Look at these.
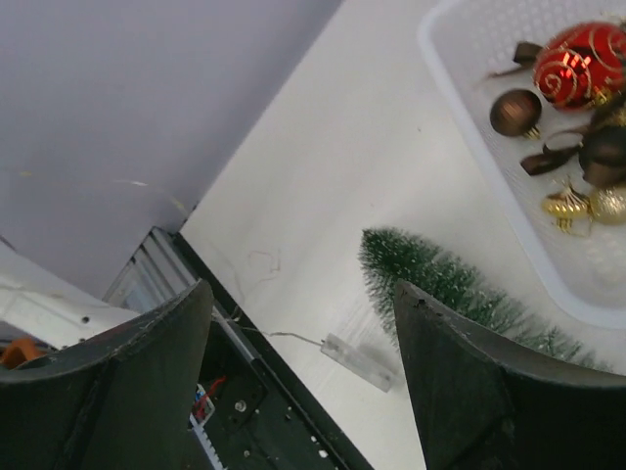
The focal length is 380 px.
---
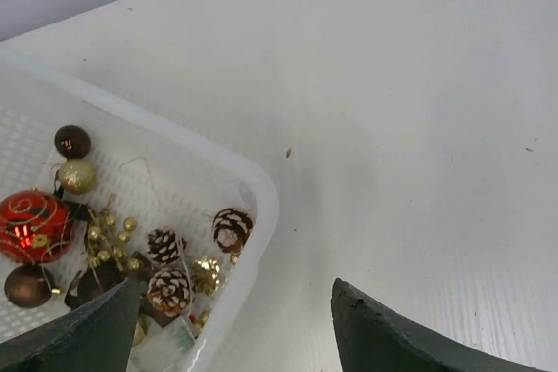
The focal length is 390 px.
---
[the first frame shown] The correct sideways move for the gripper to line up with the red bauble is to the right.
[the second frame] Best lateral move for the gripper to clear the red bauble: right.
